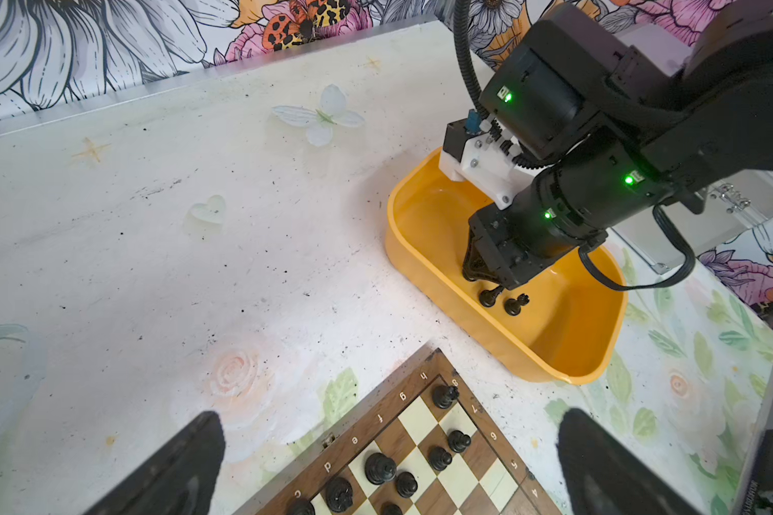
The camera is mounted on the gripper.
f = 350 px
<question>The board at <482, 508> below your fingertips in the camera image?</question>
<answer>Yes.</answer>
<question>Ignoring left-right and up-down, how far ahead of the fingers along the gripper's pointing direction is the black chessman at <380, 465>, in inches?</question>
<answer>3.9 in.</answer>
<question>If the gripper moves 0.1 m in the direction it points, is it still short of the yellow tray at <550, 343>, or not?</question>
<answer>Yes.</answer>
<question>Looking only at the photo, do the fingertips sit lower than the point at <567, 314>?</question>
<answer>Yes.</answer>
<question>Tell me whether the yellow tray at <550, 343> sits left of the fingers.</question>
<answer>No.</answer>
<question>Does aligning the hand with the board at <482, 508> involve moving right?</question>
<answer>Yes.</answer>
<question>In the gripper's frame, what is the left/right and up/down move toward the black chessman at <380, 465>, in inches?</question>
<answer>0.3 in left / 6.9 in down.</answer>
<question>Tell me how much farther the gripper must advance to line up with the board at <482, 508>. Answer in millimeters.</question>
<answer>92 mm.</answer>
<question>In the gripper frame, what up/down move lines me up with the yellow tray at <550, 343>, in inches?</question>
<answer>7.0 in down.</answer>
